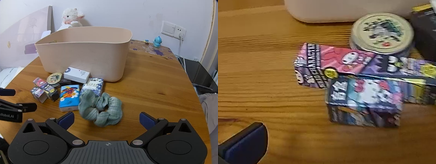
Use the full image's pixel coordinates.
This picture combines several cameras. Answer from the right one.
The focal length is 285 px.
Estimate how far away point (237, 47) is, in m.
0.262
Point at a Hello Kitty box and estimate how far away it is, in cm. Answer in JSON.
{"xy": [364, 100], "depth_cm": 18.8}
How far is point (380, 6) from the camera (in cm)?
25.3
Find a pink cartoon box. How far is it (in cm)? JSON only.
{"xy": [335, 63], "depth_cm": 21.2}
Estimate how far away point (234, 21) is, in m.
0.289
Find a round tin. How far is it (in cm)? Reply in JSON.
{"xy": [381, 32], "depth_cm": 23.9}
